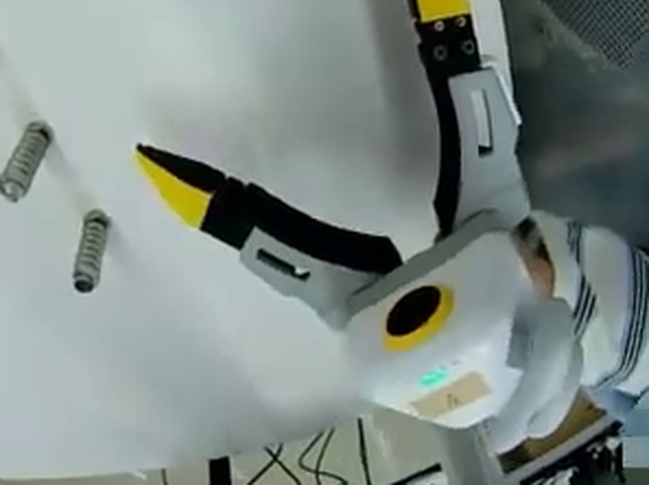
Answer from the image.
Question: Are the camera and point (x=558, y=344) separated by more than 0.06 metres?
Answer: yes

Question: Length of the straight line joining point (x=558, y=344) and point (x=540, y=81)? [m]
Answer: Around 0.223 metres.

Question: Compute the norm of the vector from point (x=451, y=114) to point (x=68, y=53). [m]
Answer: Roughly 0.184 metres in a straight line.

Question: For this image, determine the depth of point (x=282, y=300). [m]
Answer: Roughly 0.360 metres from the viewpoint.

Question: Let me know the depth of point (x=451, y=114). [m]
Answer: Approximately 0.176 metres.

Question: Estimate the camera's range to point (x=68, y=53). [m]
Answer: 0.190 metres or so.

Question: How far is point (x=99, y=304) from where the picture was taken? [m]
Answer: Maybe 0.317 metres.

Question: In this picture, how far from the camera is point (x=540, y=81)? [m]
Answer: It's about 0.296 metres away.

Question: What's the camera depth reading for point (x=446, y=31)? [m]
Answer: That's 0.161 metres.

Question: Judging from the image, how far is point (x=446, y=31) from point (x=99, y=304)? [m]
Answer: 0.295 metres

